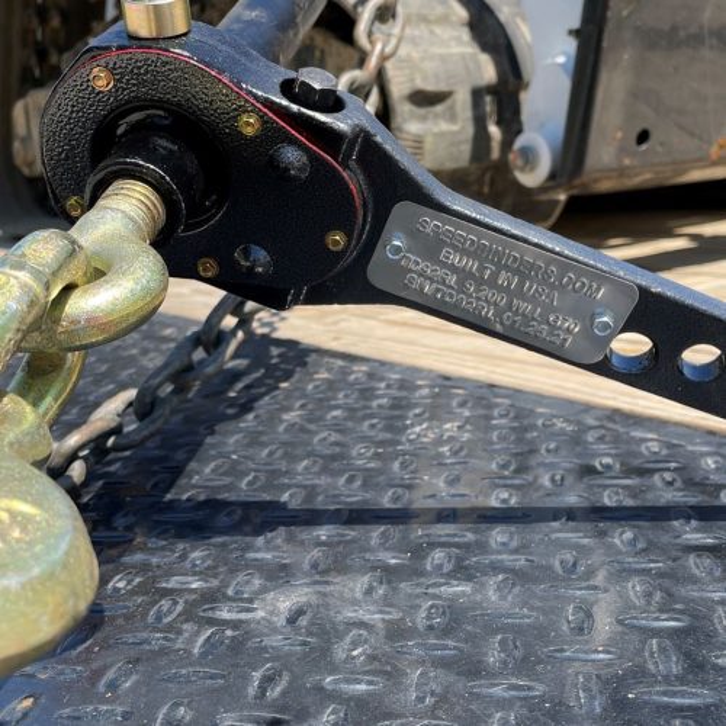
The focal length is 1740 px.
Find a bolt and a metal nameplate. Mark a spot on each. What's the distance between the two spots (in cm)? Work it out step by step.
Bolt: pixel (315, 89), depth ≈ 48.0 cm
Metal nameplate: pixel (501, 283), depth ≈ 50.7 cm
Difference in the image plane ≈ 7.5 cm
Depth difference = 50.7 - 48.0 = 2.7 cm
Total distance = √(difference in the image plane² + depth difference²) = √(7.5² + 2.7²) = 8.0 cm
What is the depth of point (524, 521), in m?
0.56
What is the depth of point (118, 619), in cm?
51.0
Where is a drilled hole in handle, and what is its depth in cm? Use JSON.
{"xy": [632, 353], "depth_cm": 53.3}
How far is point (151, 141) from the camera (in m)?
0.47
